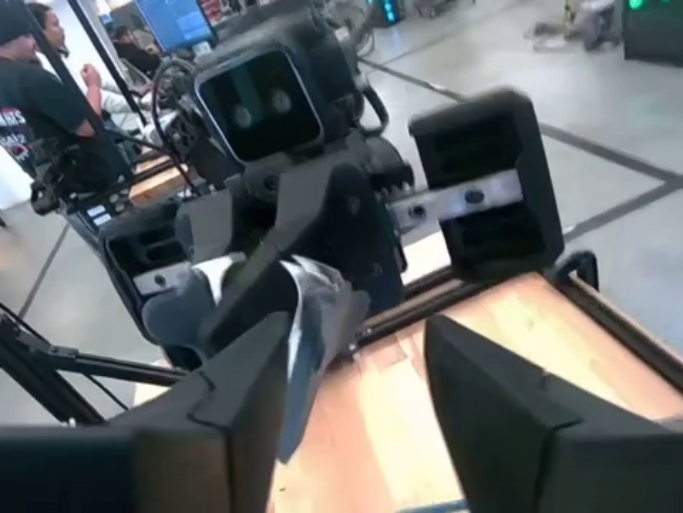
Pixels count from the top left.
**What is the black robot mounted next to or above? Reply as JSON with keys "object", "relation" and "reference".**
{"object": "black robot", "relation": "above", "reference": "wooden tabletop"}

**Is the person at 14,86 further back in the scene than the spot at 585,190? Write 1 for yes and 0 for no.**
0

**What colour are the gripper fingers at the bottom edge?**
Black

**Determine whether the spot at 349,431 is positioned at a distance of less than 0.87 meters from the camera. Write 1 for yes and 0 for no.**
1

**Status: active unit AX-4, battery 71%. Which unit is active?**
AX-4

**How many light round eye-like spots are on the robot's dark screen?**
Two

